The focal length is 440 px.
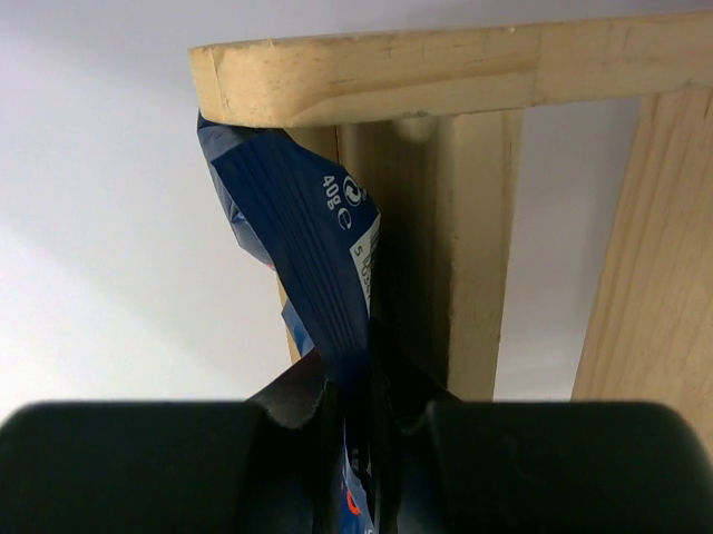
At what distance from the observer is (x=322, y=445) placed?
0.259 feet

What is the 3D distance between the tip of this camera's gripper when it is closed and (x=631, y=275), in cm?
27.6

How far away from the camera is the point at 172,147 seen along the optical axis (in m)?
0.369

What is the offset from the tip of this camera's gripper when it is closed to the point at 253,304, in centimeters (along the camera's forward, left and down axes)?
(29.4, 10.7, 1.4)

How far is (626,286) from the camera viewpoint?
33.7 cm

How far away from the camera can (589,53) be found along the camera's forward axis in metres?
0.083

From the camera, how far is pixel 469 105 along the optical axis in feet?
0.274

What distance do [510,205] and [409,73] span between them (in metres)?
0.037

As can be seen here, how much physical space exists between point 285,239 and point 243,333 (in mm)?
386

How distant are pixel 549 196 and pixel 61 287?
1.555ft

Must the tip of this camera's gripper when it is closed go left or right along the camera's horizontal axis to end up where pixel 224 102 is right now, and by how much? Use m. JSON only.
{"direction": "left", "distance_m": 0.026}

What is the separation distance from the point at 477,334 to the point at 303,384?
0.154 feet

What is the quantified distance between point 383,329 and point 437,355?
0.018m

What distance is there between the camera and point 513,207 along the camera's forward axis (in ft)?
0.318

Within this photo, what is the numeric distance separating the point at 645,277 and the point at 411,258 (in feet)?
0.883

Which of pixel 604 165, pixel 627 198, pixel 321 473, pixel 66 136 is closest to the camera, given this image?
pixel 321 473

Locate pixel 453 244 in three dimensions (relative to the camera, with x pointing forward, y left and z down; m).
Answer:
(0.098, -0.021, -0.006)

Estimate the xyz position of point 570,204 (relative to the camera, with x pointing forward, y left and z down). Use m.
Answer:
(0.425, -0.206, -0.066)

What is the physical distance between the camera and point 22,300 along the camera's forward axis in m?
0.409

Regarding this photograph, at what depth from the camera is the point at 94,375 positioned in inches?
17.92

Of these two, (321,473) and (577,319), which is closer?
(321,473)

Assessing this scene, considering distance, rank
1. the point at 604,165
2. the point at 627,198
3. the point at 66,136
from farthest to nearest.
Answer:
the point at 604,165, the point at 66,136, the point at 627,198

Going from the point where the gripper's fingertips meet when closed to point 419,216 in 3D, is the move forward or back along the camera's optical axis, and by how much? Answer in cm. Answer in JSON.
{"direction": "back", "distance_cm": 3.3}

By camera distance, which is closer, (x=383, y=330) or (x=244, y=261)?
(x=383, y=330)

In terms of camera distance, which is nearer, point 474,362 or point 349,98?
point 349,98

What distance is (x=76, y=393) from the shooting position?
461 millimetres

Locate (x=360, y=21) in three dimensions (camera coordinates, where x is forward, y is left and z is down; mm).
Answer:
(348, 0, -202)
